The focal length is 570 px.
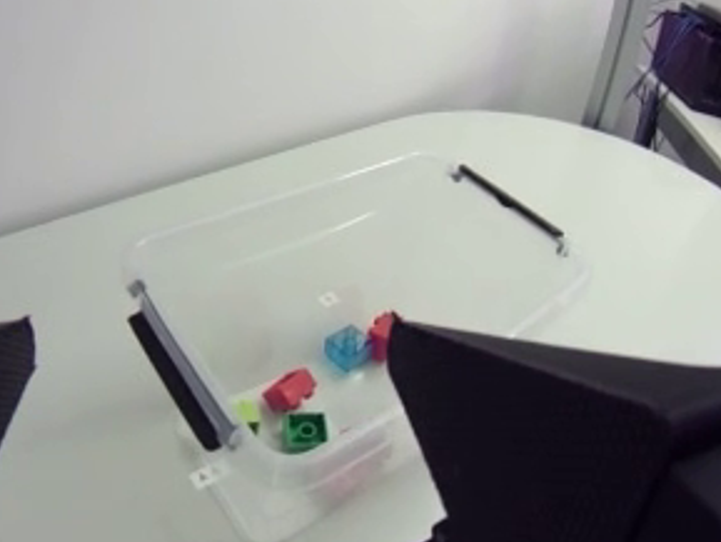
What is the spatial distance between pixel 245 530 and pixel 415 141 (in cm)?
65.5

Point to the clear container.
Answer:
(432, 256)

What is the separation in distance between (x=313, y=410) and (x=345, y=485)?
75 mm

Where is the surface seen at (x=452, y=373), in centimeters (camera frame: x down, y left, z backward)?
(1.7, -1.6, -9.2)

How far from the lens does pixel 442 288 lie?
502mm

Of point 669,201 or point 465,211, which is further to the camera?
point 669,201

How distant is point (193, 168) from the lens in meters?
0.71

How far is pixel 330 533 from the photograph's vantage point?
0.39m

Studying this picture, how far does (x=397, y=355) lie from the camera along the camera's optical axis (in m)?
0.11

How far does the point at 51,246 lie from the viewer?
0.56 metres

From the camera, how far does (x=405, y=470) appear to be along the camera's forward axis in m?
0.44

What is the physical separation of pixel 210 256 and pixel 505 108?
1013 mm

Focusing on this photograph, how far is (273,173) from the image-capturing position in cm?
74.1

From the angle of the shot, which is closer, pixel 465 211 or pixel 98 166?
pixel 465 211

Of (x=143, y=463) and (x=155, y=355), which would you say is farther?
(x=143, y=463)

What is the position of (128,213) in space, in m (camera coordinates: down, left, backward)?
(-0.066, 0.274, -0.628)

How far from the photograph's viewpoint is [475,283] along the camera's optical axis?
18.65 inches

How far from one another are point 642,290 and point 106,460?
2.088 ft
